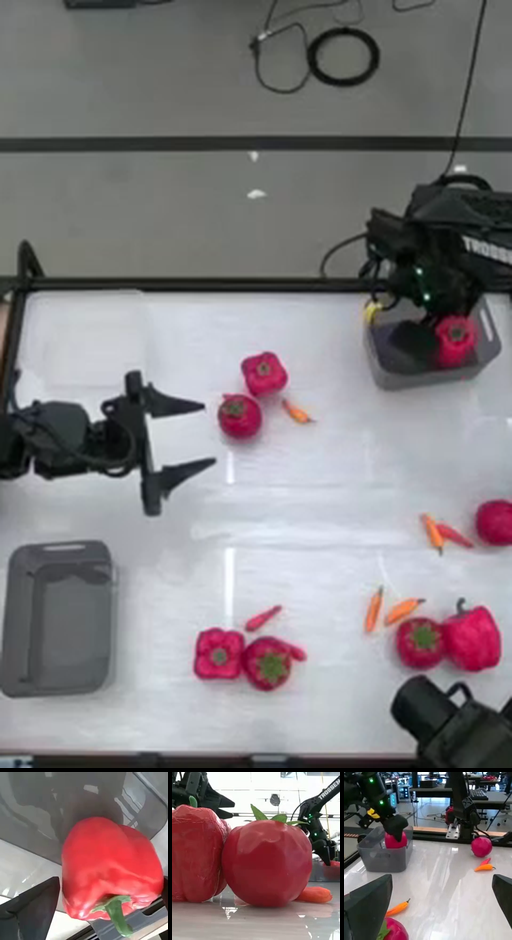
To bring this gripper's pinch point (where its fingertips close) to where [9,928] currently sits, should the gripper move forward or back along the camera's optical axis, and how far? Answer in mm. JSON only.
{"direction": "back", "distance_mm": 54}

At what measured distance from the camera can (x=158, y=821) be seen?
16.2cm

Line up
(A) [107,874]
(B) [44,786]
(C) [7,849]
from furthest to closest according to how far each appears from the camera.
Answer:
(C) [7,849], (B) [44,786], (A) [107,874]

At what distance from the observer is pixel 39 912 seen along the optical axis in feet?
0.249

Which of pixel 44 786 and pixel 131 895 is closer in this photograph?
pixel 131 895

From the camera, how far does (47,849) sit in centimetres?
17.1

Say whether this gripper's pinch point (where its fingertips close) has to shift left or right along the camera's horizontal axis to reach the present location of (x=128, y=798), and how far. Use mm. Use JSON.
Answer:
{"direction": "right", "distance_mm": 24}

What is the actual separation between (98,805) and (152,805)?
0.057 m

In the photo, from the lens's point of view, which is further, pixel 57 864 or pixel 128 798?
pixel 57 864

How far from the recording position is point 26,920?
64mm

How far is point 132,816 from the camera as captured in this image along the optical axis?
15.6 centimetres

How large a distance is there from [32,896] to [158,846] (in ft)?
0.536

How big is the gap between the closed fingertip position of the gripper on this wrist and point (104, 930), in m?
0.192

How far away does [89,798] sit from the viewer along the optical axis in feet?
0.461

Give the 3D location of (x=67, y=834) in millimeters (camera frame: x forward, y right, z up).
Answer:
(162, -17, 22)

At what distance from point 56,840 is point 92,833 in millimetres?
73

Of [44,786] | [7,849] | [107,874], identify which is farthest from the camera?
[7,849]

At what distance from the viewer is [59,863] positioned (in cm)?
18.6

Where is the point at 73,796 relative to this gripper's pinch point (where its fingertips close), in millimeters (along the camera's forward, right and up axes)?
(30, -29, 73)

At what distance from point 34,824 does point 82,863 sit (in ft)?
0.266

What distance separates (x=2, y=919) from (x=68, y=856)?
5.7cm

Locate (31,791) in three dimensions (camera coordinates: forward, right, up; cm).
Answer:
(13.2, -4.5, 5.5)

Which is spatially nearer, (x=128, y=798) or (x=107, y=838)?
(x=107, y=838)

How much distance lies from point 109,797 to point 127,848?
69 mm

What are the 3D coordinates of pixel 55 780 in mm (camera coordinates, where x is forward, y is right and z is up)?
(128, -24, 63)

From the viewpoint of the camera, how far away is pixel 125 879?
0.292 feet

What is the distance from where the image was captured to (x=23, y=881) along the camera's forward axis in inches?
7.74
